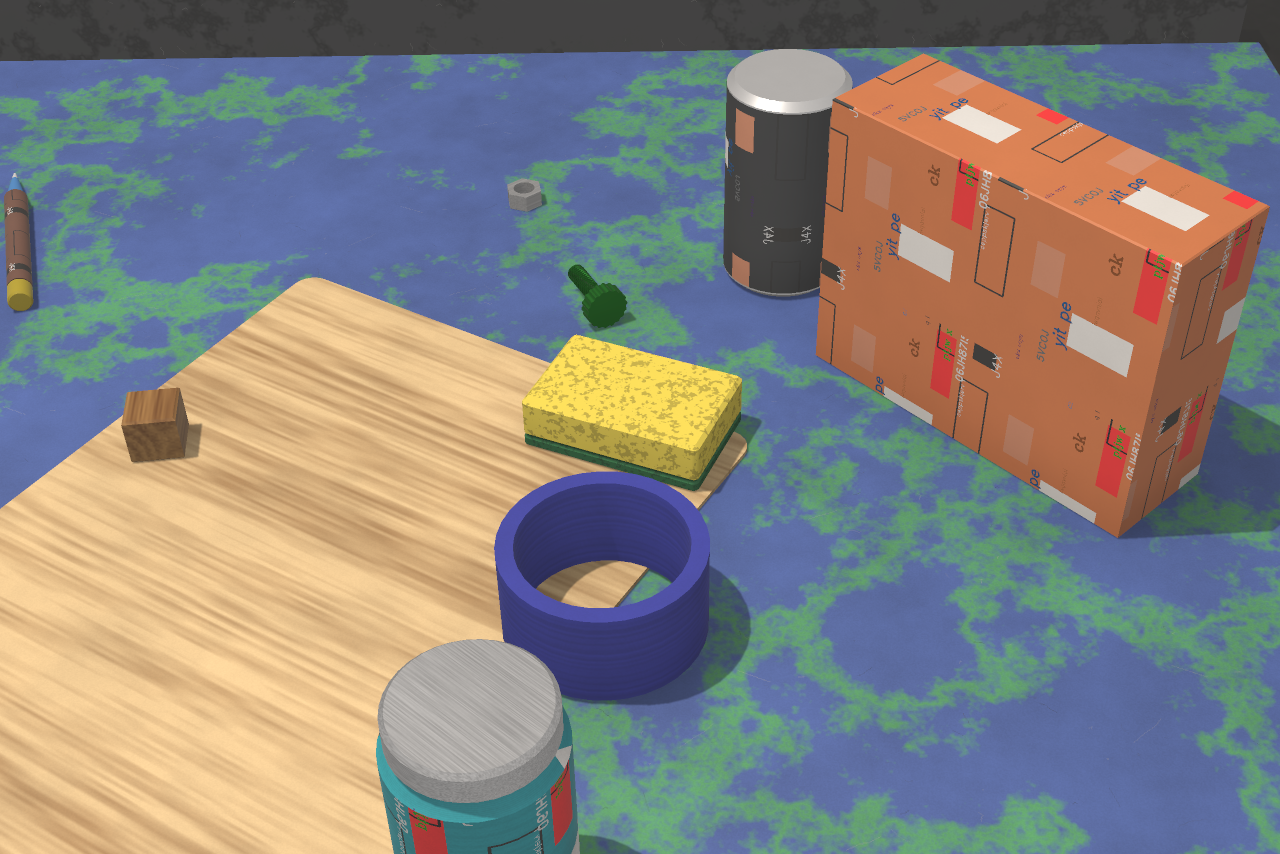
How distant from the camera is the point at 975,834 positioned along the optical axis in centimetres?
64.5

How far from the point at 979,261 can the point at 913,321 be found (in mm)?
62

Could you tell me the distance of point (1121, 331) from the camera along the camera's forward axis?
2.331ft

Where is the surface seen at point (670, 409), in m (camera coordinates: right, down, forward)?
(0.015, -0.008, 0.799)

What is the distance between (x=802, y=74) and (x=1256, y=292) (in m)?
0.285

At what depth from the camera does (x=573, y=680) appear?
691 mm

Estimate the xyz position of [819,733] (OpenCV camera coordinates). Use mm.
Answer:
(75, 127, 685)

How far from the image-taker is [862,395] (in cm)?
85.4

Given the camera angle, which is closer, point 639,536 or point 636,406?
point 639,536

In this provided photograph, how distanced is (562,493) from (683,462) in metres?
0.081

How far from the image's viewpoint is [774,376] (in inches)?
34.13

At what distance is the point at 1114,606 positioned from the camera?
737 millimetres

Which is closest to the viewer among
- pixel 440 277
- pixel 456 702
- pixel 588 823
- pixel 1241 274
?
pixel 456 702

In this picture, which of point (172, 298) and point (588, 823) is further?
point (172, 298)

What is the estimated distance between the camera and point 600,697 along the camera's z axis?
69.6cm

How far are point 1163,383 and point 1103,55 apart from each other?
1.593 feet

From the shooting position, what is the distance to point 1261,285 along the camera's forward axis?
922 millimetres
